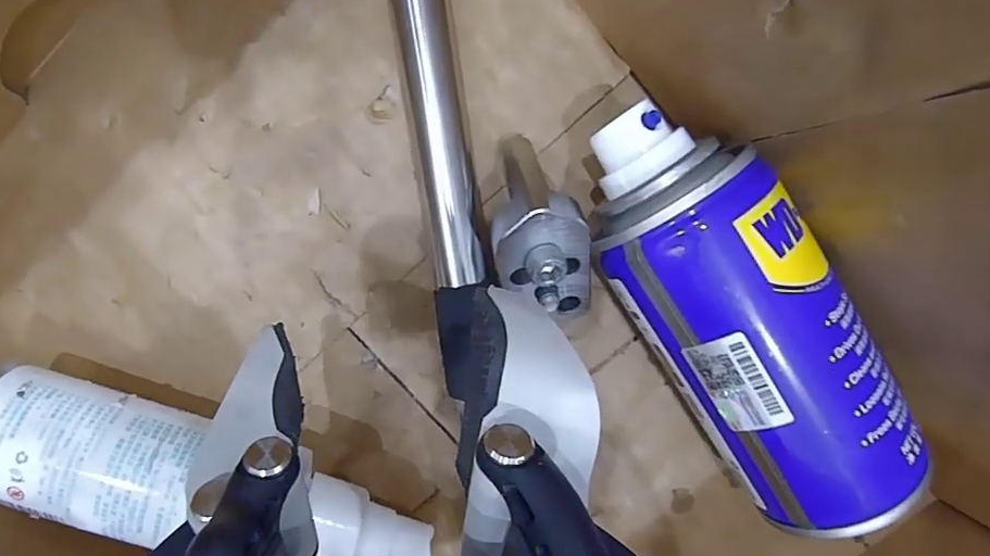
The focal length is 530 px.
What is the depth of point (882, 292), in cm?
11.3
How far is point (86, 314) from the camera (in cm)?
16.1
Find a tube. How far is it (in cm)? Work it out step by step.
Pixel: (429, 87)
Edges: (401, 86), (456, 77)
Apparent size = √((456 - 401)² + (86 - 77)²) = 56 px
Actual size ≈ 1.5 cm
Distance = focal length × actual size / apparent size = 530 × 1.5 / 56 = 14.2 cm
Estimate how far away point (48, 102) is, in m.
0.147
